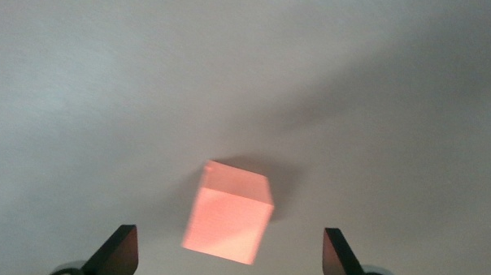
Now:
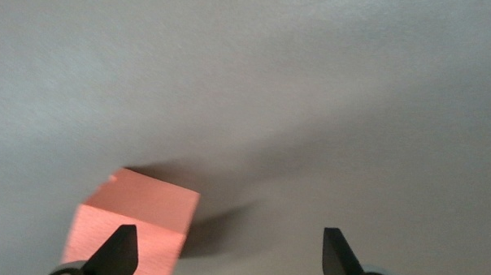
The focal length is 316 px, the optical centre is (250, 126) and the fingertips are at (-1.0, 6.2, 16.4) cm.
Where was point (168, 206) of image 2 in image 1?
[251, 186]
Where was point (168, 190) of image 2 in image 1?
[247, 175]
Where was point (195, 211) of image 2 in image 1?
[269, 187]
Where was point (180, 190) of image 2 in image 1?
[254, 174]
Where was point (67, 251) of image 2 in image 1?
[191, 218]
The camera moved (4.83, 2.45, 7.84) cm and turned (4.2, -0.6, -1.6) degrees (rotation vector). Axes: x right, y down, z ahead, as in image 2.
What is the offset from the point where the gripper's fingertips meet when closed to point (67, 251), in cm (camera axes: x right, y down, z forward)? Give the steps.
In image 1: (191, 218)
Lens distortion: small
Without the rotation = (191, 218) rotated by (-4.2, 0.6, 1.6) degrees = (190, 242)
Shift in x = 190 - 67 = 123 px
Pixels from centre = 190 - 250 = -60 px
Depth = (focal length * move right - pixels from centre * move ahead) / shift = (316 * 4.83 - (-60) * 7.84) / 123 = (1526.28 - (-470.4)) / 123 = 1996.68 / 123 = 16.2 cm
Right of the camera = (x - centre x) * depth / focal length = (67 - 250) * 16.2 / 316 = -9.4 cm
Down from the camera = (y - centre y) * depth / focal length = (251 - 126) * 16.2 / 316 = 6.4 cm
Offset = (right, down, depth) - fingertips = (-9.4, 6.4, 16.2) - (-1.0, 6.2, 16.4) = (-8.4, 0.2, -0.2) cm
If I closed now, would that point be between the fingertips? no
